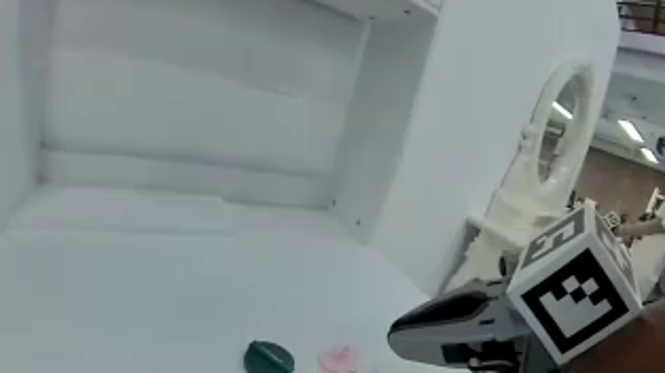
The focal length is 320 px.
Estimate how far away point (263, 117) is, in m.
0.72
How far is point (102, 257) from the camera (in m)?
0.40
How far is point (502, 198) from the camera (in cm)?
128.8
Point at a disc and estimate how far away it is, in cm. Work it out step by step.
Position in the image: (270, 361)
Opposite edges: (242, 361), (295, 361)
Size in pixels = 295 - 242 = 53 px
True size ~ 5.6 cm
Distance from the camera = focal length * true size / size in pixels = 320 * 5.6 / 53 = 33.8 cm
